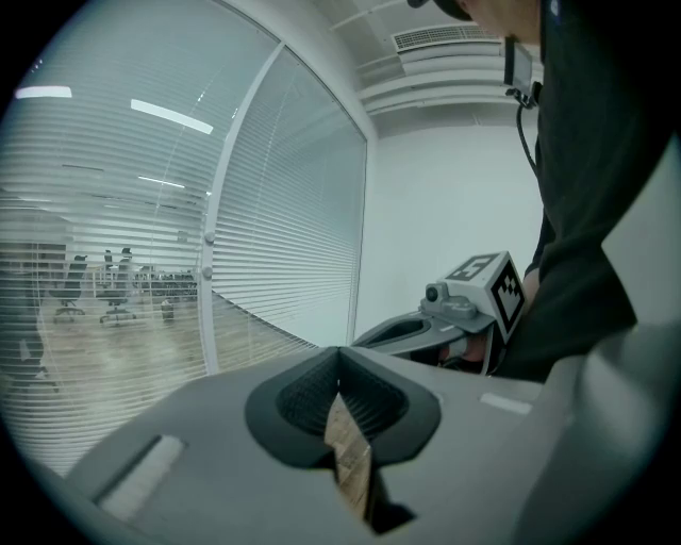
<question>Tell me the distance from the viewpoint to the blinds at <287, 245>. Answer in a sentence.</question>
<answer>From the viewpoint of this photo, the blinds at <287, 245> are 54.2 centimetres away.</answer>
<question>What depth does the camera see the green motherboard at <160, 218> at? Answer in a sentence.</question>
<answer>I don't see the green motherboard anywhere in the frame.</answer>
<question>I'd like the distance from the camera to point <283, 334>. Answer in a sentence.</question>
<answer>Relative to the camera, point <283, 334> sits at a depth of 54.8 centimetres.</answer>
